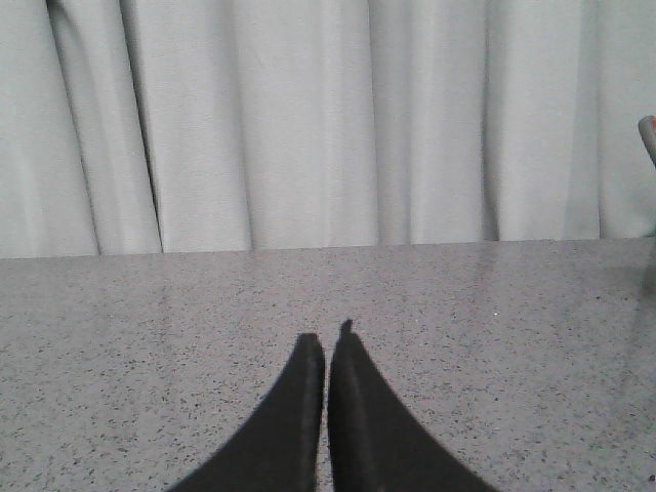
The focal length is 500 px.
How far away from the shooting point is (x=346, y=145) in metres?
0.584

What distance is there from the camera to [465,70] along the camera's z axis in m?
0.582

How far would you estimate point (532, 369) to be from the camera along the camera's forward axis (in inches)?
14.41

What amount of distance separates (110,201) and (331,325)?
0.333 metres

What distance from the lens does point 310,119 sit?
1.955ft

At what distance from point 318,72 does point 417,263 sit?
9.68 inches

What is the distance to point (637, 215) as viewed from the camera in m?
0.682

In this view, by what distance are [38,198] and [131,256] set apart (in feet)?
0.400

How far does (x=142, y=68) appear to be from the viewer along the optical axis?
21.95 inches

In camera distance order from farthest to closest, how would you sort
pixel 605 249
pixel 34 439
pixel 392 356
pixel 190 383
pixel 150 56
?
1. pixel 605 249
2. pixel 150 56
3. pixel 392 356
4. pixel 190 383
5. pixel 34 439

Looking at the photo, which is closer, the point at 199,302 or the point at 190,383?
the point at 190,383

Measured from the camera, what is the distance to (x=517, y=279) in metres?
0.526

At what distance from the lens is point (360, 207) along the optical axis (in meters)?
0.617

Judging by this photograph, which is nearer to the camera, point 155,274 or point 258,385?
point 258,385

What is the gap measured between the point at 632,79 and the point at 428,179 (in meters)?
0.278

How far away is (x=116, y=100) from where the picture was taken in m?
0.562

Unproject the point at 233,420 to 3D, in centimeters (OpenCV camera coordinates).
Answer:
(-5.9, 12.0, 31.4)

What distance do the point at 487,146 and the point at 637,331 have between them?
0.296 metres

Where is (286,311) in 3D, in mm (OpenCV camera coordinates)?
(-39, 78, 460)

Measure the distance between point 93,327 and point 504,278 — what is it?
39.6 centimetres

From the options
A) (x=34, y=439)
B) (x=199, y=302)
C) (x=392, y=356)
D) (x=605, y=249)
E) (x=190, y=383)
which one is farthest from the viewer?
(x=605, y=249)

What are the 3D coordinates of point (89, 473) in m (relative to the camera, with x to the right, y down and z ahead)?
(-0.129, 0.134, 0.276)
